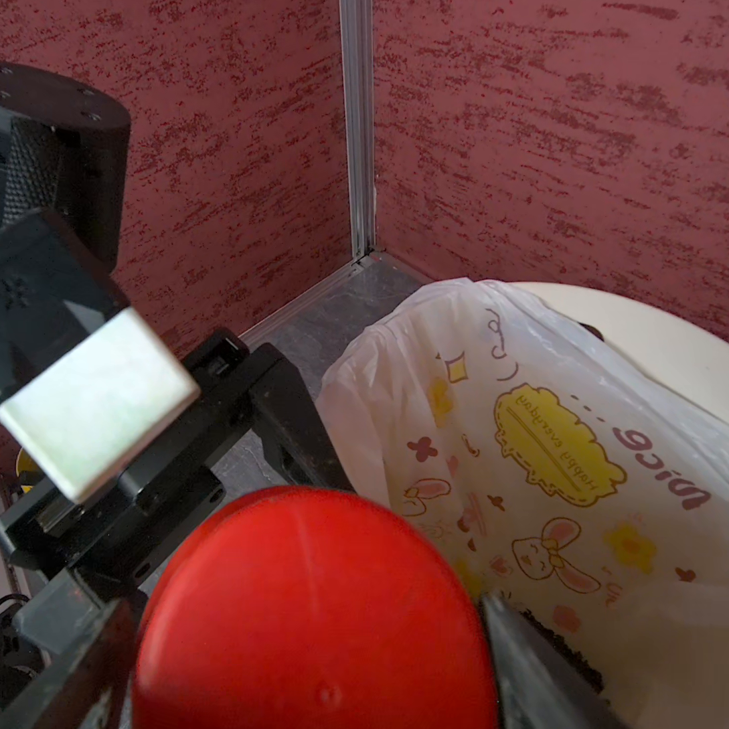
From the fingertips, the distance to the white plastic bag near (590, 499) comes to 34.9 cm.
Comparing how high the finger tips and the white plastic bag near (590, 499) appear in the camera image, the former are lower.
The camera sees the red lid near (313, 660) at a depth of 7.1 cm.
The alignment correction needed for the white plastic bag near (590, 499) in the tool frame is 22.7 cm right and 15.4 cm down.
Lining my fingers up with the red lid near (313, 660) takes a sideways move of 0.2 cm right.
